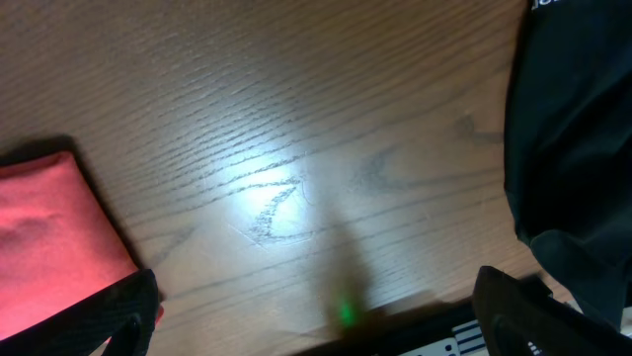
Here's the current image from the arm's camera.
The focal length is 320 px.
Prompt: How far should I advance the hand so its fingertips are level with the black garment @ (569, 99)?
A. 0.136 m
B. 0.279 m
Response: A

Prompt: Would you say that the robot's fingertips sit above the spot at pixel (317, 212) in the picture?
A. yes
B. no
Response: B

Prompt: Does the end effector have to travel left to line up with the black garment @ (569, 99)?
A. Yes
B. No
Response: B

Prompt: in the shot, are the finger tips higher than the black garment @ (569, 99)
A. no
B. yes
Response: A

